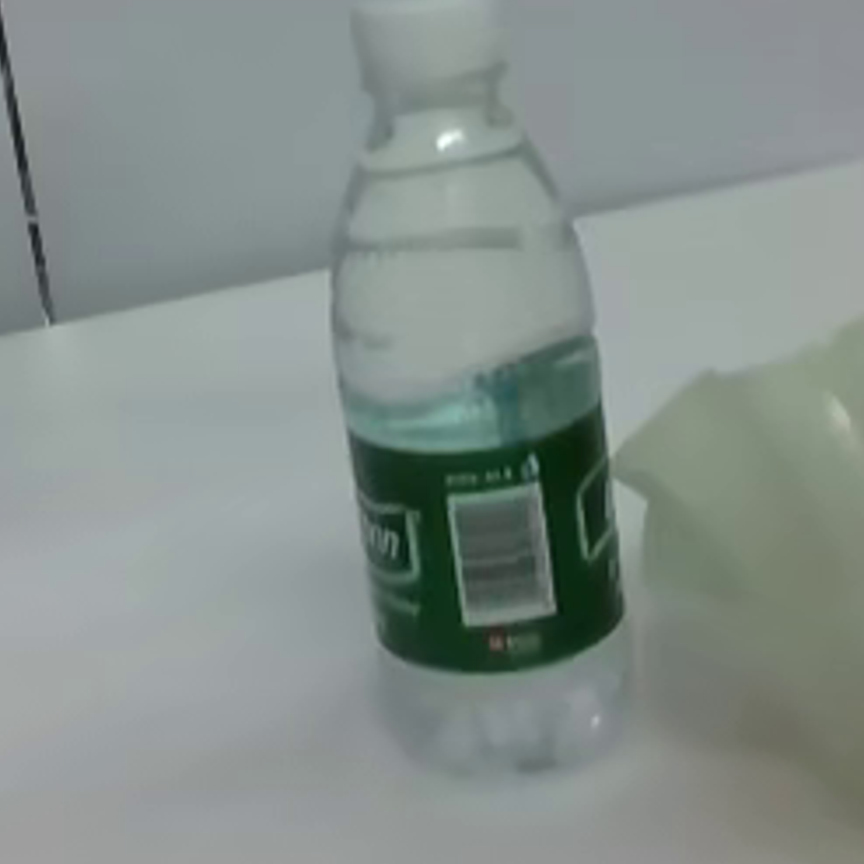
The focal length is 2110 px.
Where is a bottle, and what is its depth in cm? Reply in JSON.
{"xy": [463, 281], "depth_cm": 46.1}
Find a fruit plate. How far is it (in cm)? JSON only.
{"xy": [827, 491], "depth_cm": 55.0}
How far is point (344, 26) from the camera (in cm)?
90.0
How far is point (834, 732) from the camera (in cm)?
46.0
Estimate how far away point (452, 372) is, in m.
0.46
